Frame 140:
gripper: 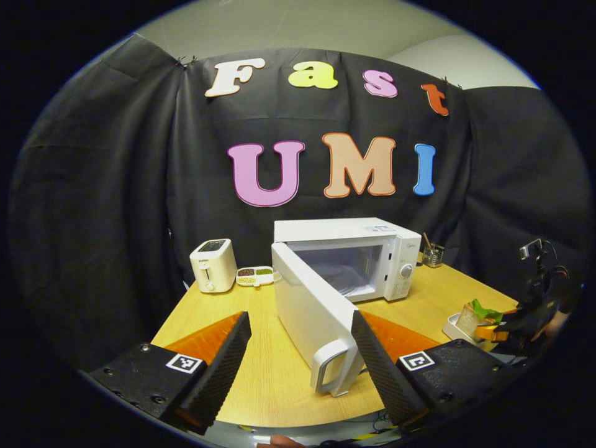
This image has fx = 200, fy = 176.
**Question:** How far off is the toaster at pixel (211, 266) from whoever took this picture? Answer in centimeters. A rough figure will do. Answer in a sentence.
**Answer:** Looking through the camera, the toaster at pixel (211, 266) is about 57 centimeters away.

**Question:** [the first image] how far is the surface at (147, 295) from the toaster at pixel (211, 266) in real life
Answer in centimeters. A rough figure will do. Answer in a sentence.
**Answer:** The surface at (147, 295) lies at a distance from the toaster at pixel (211, 266) of about 39 centimeters.

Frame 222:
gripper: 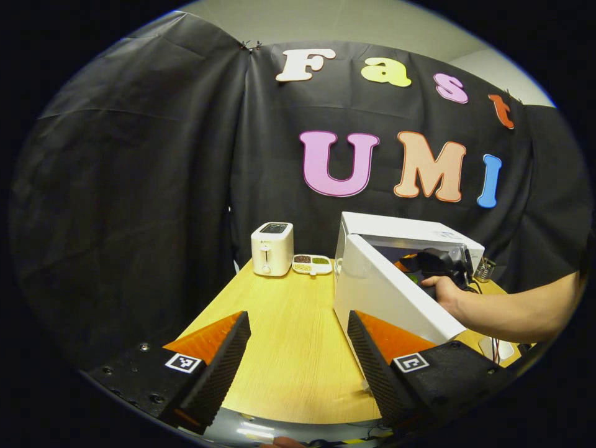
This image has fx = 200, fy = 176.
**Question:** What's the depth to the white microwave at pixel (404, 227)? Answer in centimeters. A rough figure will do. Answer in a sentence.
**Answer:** The camera is separated from the white microwave at pixel (404, 227) by 52 centimeters.

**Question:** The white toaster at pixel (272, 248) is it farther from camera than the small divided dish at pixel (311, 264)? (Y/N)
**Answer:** N

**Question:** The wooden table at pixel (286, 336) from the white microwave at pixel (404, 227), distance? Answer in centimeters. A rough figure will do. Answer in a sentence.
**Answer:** Taking depth into account, the wooden table at pixel (286, 336) and the white microwave at pixel (404, 227) are 46 centimeters apart.

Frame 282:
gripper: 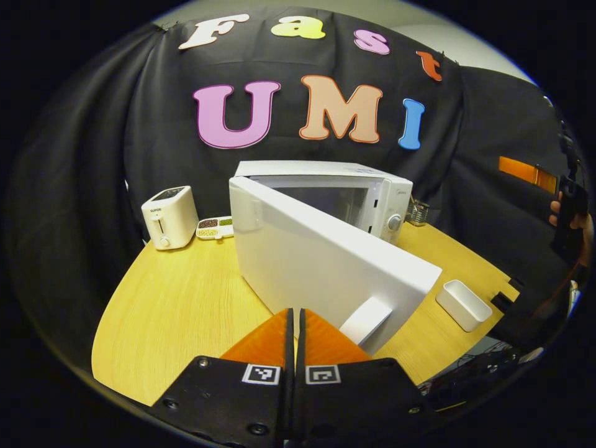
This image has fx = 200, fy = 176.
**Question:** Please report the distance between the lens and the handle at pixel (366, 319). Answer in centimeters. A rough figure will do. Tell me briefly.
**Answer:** The depth of the handle at pixel (366, 319) is 12 centimeters.

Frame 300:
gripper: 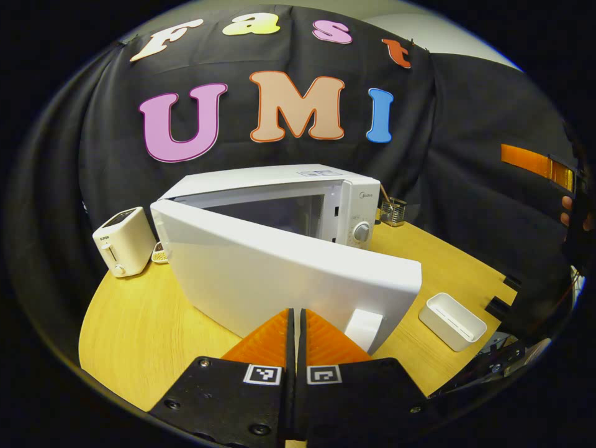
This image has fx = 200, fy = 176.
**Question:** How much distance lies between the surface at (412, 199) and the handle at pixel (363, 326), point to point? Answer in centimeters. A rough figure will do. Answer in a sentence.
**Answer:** The distance separating the surface at (412, 199) and the handle at pixel (363, 326) is roughly 100 centimeters.

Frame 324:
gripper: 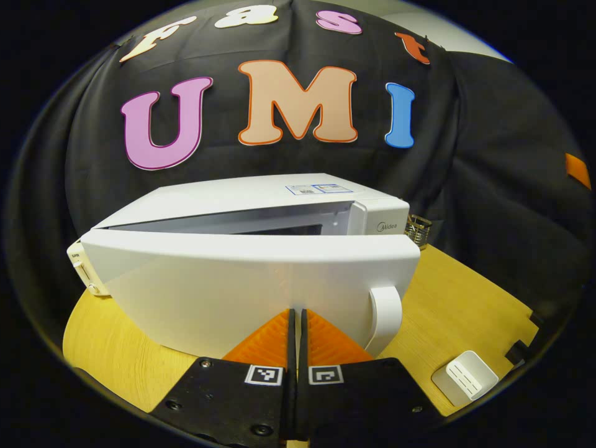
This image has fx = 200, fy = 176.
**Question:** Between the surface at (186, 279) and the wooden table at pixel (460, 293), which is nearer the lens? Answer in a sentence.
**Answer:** Of the two, the wooden table at pixel (460, 293) and the surface at (186, 279), the one nearest the camera is the surface at (186, 279).

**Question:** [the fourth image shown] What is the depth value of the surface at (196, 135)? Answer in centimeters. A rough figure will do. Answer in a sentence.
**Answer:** The distance from the camera to the surface at (196, 135) is 52 centimeters.

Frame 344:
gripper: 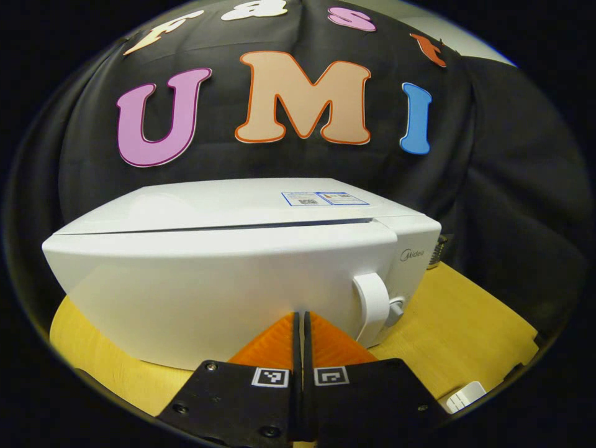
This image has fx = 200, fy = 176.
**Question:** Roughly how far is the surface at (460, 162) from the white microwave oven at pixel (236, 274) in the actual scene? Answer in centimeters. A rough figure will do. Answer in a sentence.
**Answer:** The distance of the surface at (460, 162) from the white microwave oven at pixel (236, 274) is about 87 centimeters.

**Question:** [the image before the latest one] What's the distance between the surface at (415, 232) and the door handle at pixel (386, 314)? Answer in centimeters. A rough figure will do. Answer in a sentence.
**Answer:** From the surface at (415, 232) to the door handle at pixel (386, 314) it is 49 centimeters.

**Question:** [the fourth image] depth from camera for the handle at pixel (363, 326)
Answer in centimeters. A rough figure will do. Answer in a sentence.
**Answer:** The scene depth at the handle at pixel (363, 326) is 11 centimeters.

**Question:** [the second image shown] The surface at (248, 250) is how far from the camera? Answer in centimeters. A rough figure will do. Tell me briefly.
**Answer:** The scene depth at the surface at (248, 250) is 90 centimeters.

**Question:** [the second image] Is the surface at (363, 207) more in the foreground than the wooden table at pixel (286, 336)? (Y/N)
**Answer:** N

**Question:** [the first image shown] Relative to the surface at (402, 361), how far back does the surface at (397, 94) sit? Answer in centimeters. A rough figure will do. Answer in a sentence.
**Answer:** Along the optical axis, the surface at (397, 94) lies beyond the surface at (402, 361) by 65 centimeters.

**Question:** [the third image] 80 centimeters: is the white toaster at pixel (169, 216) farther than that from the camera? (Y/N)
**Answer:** N

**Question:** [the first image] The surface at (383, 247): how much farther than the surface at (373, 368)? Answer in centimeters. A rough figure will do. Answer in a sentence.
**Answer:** The surface at (383, 247) is more remote from the camera than the surface at (373, 368) by 43 centimeters.

